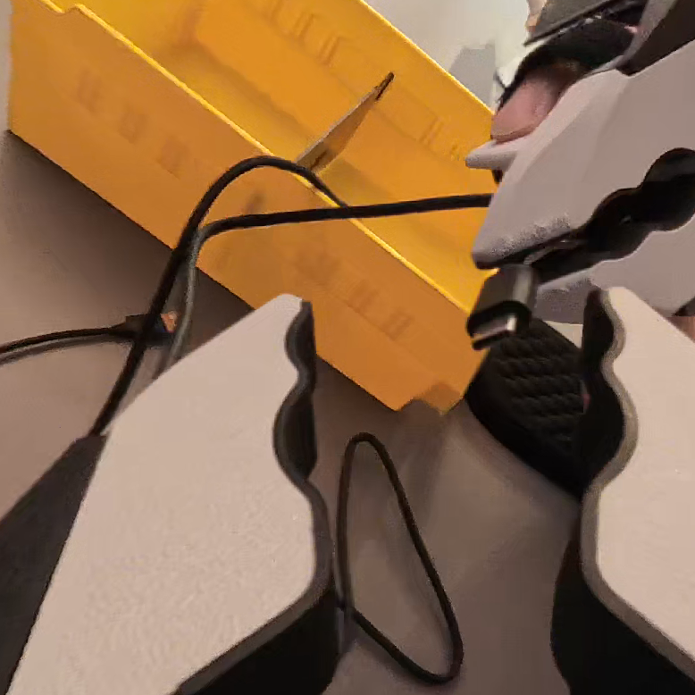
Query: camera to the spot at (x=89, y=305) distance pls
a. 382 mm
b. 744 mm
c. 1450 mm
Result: a
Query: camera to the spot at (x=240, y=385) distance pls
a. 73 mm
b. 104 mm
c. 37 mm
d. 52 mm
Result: b
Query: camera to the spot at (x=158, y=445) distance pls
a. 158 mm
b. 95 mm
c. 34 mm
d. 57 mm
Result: b
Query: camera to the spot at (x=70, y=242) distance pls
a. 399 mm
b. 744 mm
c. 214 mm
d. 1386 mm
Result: a
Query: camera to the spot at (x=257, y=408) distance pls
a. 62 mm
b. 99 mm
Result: b
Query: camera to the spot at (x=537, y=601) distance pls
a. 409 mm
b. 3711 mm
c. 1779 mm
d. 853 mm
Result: a
